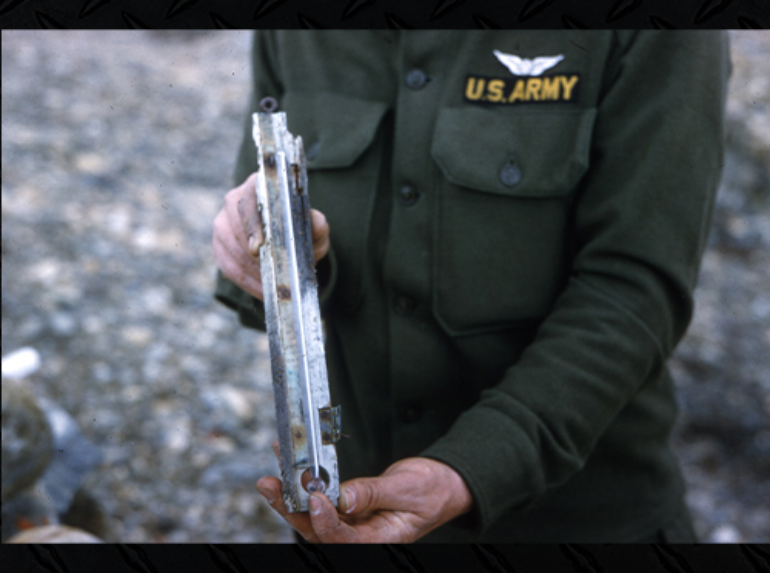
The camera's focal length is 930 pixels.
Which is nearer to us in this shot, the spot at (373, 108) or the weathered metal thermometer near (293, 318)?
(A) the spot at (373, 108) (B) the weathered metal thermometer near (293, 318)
(B) the weathered metal thermometer near (293, 318)
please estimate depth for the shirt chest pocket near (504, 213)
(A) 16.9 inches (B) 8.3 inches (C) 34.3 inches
(C) 34.3 inches
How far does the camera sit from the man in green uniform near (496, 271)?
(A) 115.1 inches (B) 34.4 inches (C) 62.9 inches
(B) 34.4 inches
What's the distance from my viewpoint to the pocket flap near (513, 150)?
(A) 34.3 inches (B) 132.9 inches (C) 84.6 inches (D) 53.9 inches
(A) 34.3 inches
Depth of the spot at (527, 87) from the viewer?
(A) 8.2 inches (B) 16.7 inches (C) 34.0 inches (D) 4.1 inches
(C) 34.0 inches
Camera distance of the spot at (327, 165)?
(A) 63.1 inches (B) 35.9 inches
(B) 35.9 inches
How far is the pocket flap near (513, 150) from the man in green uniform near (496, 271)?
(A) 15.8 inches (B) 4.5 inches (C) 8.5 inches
(B) 4.5 inches
